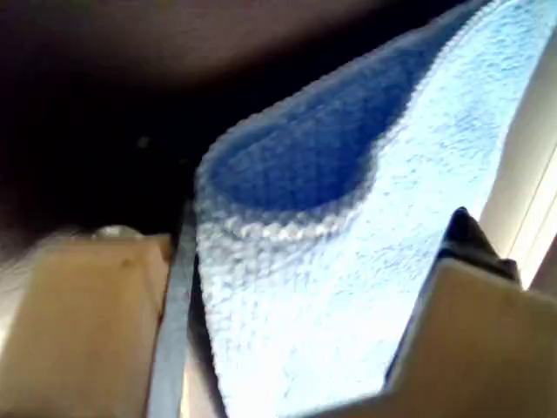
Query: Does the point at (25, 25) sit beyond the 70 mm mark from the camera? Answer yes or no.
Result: yes
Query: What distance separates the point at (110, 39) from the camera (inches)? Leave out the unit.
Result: 4.3
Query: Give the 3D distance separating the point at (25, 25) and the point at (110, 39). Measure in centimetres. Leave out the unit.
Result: 1.9
